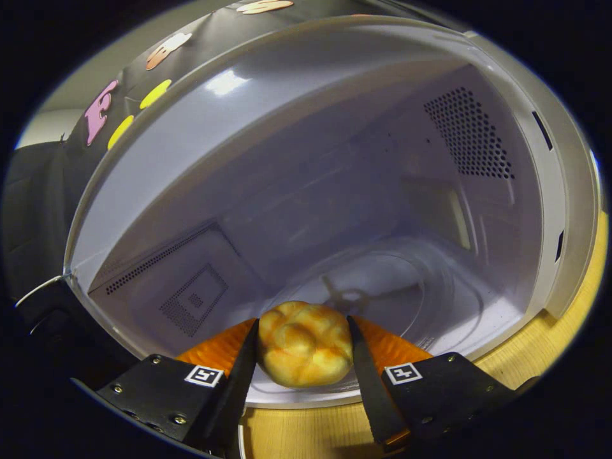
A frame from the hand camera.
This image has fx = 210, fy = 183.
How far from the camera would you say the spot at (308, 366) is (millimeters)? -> Around 89 millimeters.
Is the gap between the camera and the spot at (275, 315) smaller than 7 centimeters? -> Nope.
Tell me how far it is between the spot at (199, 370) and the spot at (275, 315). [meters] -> That's roughly 0.07 meters.
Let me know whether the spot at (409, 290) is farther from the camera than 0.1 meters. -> Yep.
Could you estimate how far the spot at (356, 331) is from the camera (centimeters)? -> 11 centimeters, roughly.
